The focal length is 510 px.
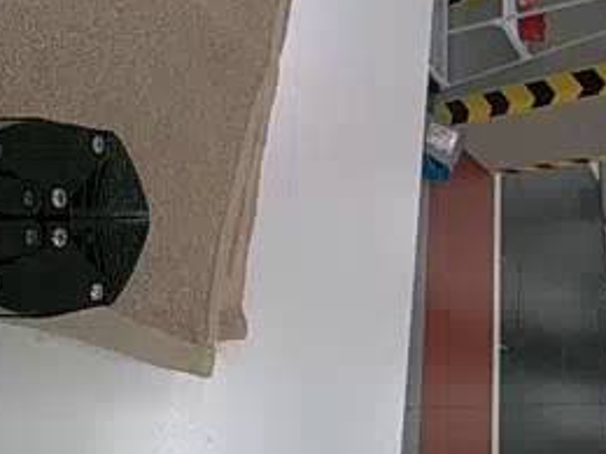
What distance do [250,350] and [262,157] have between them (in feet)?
0.40

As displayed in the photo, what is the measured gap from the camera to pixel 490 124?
2.42 m

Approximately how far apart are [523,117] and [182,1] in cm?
233.9

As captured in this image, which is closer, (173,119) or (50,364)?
(50,364)

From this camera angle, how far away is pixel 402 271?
1.512 ft

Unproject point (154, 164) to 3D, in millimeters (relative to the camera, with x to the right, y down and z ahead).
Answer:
(-76, -33, 263)

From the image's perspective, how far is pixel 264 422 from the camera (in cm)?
31.9

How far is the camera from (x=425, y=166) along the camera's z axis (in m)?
2.28

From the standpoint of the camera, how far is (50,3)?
0.748 ft

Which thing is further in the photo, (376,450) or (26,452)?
(376,450)

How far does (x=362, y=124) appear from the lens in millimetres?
433

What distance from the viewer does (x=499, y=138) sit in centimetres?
254.5

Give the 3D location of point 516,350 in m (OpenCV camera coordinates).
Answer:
(1.343, 0.777, 3.153)

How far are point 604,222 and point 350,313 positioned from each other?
6.81 meters

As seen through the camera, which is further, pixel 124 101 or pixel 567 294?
pixel 567 294

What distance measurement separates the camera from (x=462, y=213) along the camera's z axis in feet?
8.74

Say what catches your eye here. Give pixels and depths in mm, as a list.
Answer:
- towel (131, 43): 257 mm

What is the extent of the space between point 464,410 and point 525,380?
1.01 metres
